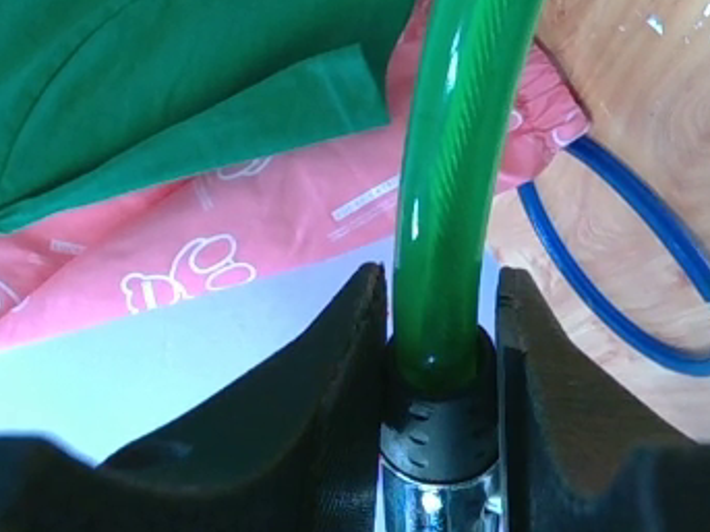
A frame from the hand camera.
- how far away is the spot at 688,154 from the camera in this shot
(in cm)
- around 41 cm
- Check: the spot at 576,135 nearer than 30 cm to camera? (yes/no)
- no
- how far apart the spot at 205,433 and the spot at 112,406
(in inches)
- around 32 in
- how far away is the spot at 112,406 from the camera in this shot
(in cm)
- around 87 cm
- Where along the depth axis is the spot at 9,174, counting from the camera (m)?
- around 0.42 m
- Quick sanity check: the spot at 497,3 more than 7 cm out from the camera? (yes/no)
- yes
